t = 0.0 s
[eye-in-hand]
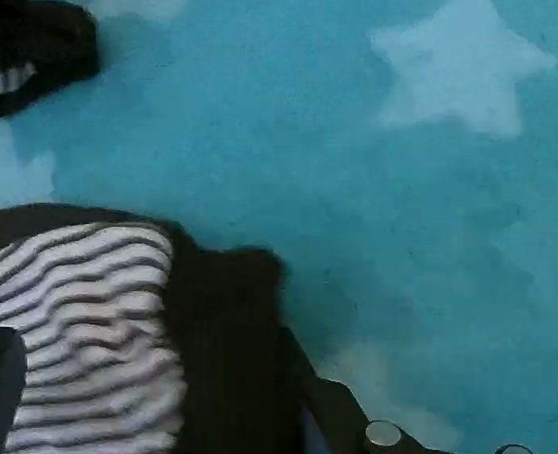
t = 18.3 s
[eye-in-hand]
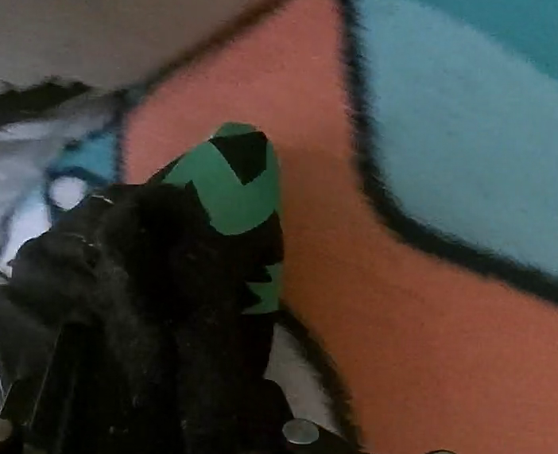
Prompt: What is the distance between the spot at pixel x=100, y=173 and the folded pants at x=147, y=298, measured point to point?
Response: 16.9 cm

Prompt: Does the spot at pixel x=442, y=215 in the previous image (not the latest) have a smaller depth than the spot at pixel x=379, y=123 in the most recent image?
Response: yep

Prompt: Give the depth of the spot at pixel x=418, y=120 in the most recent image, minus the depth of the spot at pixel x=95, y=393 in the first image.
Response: 5.6 cm

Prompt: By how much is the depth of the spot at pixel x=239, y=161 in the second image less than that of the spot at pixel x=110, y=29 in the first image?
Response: 3.0 cm

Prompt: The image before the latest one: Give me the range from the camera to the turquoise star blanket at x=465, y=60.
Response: 14.0 cm

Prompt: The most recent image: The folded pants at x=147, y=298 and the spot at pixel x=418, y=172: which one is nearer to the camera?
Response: the folded pants at x=147, y=298

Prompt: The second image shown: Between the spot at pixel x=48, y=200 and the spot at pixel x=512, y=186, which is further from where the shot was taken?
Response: the spot at pixel x=48, y=200

